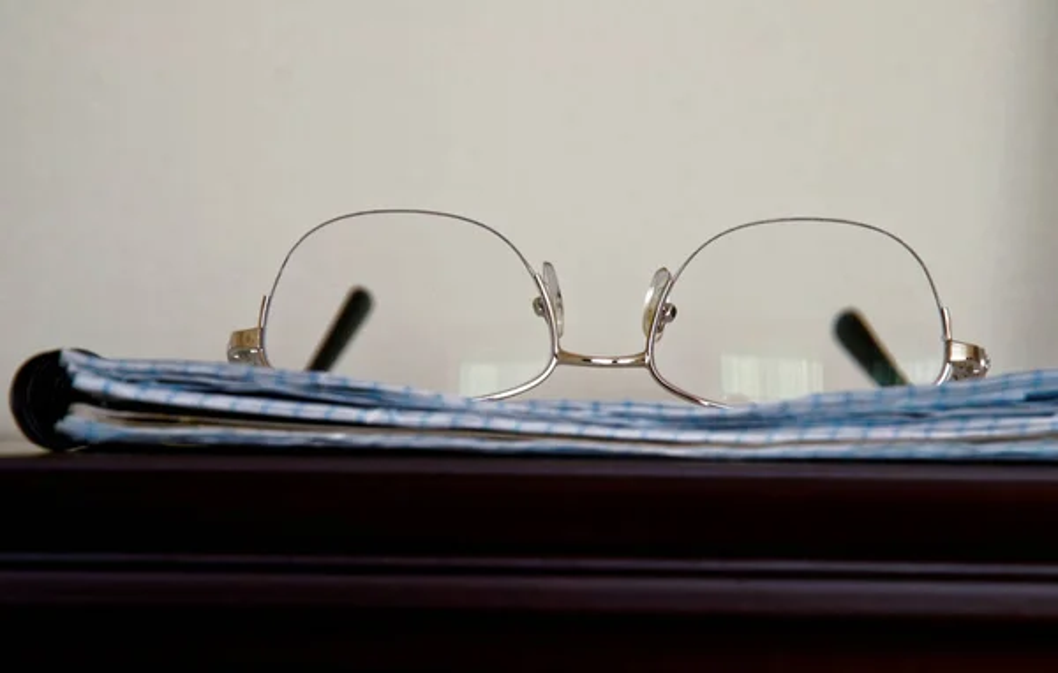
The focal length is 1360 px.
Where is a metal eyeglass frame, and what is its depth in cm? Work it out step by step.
Pixel: (651, 314)
Opposite edges: (265, 303), (984, 351)
Apparent span = √((984 - 265)² + (351 - 303)²) = 721 px
True span ≈ 12.8 cm
Depth = focal length × true span / apparent span = 1360 × 12.8 / 721 = 24.1 cm
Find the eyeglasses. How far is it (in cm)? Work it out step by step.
Pixel: (688, 316)
Opposite edges: (265, 305), (984, 353)
Apparent span = √((984 - 265)² + (353 - 305)²) = 721 px
True span ≈ 14.5 cm
Depth = focal length × true span / apparent span = 1360 × 14.5 / 721 = 27.4 cm
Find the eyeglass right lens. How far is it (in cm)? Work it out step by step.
Pixel: (409, 303)
Opposite edges: (275, 286), (543, 321)
Apparent span = √((543 - 275)² + (321 - 286)²) = 270 px
True span ≈ 5.4 cm
Depth = focal length × true span / apparent span = 1360 × 5.4 / 270 = 27.2 cm
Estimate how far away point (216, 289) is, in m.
0.279
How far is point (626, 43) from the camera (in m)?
0.285
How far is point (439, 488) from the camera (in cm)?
16.1
